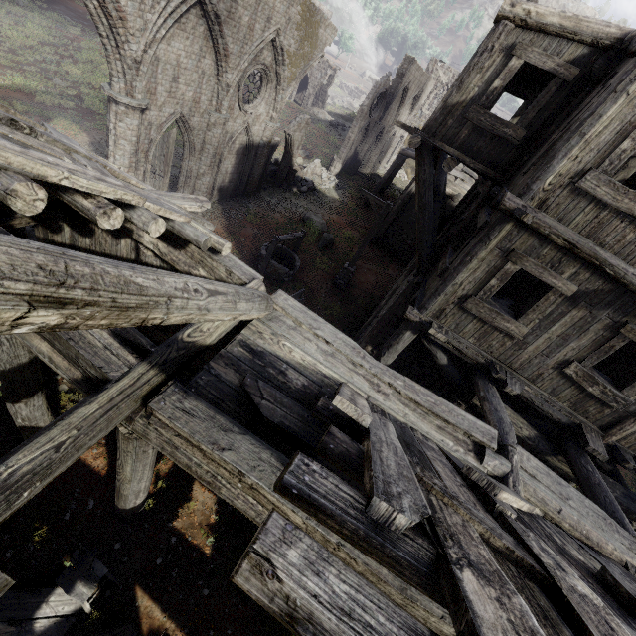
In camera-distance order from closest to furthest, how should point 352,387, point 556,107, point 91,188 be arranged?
point 91,188, point 352,387, point 556,107

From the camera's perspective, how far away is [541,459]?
7258 millimetres

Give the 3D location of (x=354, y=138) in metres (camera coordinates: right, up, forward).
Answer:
(3.01, 14.88, 26.38)

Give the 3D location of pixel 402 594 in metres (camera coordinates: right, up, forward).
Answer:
(0.81, -2.65, 3.04)

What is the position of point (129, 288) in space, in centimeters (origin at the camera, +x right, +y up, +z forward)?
(-111, 17, 187)

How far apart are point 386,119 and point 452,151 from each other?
86.1 ft

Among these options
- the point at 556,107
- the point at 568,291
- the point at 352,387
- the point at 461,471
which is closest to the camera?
the point at 461,471

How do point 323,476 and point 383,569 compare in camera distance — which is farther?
point 383,569

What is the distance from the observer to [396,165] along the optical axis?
77.0 ft

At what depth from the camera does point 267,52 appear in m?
13.9

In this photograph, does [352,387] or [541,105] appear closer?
[352,387]

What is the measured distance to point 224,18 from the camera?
440 inches

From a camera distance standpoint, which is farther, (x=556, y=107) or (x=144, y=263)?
(x=556, y=107)

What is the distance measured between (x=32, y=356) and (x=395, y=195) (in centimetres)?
3077

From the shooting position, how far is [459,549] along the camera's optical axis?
164 cm

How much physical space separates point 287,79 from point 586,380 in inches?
680

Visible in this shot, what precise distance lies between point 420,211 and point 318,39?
43.3 ft

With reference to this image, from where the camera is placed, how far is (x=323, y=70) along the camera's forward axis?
132 feet

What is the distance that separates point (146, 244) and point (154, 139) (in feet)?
29.1

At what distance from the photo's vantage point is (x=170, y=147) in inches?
489

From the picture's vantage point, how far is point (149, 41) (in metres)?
9.67

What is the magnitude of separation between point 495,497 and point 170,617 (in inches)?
262

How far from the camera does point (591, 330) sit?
242 inches
